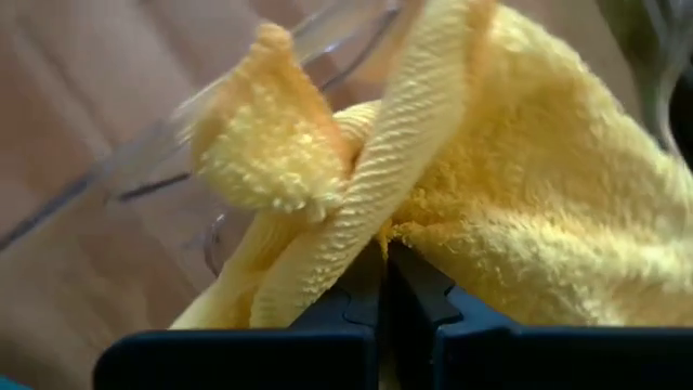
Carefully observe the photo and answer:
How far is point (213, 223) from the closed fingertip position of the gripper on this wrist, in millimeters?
101

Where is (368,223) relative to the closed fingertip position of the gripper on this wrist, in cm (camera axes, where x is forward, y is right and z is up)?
(-2.5, -0.7, 1.2)

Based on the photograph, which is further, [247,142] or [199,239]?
[199,239]

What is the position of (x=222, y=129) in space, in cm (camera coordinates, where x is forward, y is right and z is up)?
(8.3, -3.1, 1.6)

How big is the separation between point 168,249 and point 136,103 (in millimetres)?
71

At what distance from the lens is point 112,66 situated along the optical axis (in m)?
0.160

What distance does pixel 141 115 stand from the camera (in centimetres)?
16.4

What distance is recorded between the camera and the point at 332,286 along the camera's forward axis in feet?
0.244

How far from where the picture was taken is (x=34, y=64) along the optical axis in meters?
0.158

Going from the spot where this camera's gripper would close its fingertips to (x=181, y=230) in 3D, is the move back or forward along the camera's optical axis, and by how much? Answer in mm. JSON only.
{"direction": "forward", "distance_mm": 62}

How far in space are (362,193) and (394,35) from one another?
0.114 meters

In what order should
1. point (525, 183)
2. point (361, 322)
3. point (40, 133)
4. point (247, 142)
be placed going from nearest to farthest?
point (361, 322) → point (247, 142) → point (525, 183) → point (40, 133)

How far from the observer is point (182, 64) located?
0.533 ft

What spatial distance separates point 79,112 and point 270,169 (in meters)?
0.137

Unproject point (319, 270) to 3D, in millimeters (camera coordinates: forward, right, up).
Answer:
(80, -7, -17)

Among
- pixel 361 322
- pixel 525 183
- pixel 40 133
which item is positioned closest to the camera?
pixel 361 322

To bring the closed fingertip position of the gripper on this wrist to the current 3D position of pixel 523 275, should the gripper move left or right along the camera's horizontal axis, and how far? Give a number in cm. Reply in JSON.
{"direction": "right", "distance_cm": 3.6}

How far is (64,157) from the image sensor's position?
16.4cm

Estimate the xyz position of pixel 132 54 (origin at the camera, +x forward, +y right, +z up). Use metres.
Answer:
(0.160, -0.101, 0.065)

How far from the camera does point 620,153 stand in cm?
10.3

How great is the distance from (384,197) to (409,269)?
0.059 ft

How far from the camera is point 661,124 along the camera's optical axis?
0.178m

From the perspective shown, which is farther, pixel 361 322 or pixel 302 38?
pixel 302 38

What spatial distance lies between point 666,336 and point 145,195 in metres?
0.187

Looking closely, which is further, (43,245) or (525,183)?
(43,245)

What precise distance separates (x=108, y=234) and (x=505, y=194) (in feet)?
0.581

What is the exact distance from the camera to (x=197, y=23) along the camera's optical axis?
0.527ft
